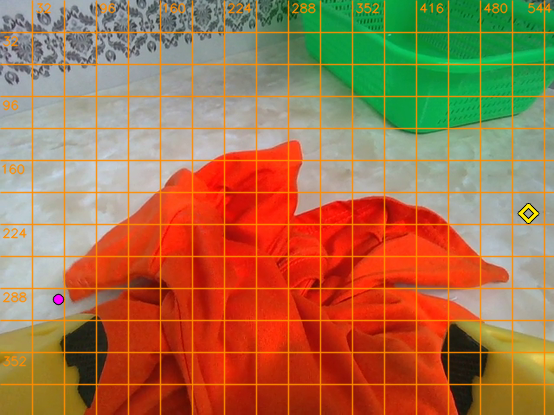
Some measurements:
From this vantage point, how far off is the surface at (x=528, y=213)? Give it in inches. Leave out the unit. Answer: 11.8
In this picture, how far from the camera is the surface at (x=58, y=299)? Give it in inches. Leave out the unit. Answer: 9.3
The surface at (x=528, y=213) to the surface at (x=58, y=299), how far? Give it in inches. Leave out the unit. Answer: 15.2
